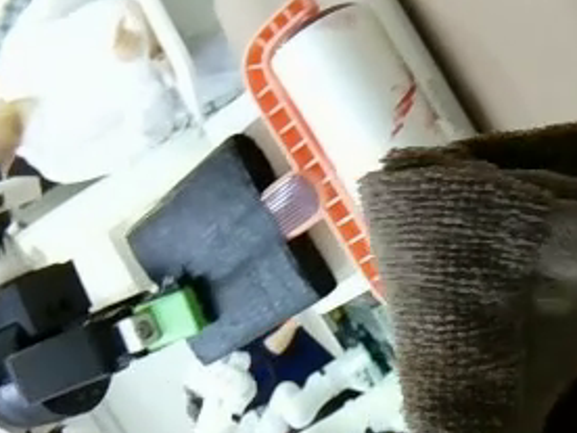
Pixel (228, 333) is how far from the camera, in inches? 13.8 inches.
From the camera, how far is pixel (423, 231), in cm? 11.4 centimetres.
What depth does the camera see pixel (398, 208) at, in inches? 4.6 inches.
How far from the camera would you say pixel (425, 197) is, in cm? 11.3 centimetres.
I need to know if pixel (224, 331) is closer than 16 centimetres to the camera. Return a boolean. False
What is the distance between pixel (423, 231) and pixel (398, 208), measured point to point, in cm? 0.5 centimetres.
